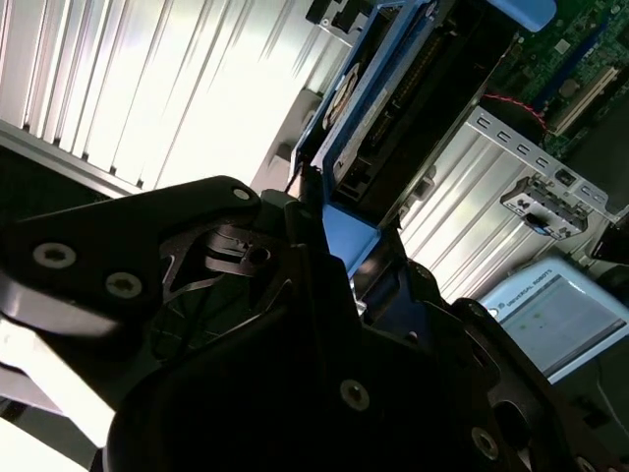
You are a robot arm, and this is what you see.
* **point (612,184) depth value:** 0.396 meters
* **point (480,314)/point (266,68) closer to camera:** point (480,314)
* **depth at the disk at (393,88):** 0.128 meters
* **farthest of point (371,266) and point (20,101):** point (20,101)
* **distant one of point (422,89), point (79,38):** point (79,38)
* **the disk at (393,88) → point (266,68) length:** 0.378 meters
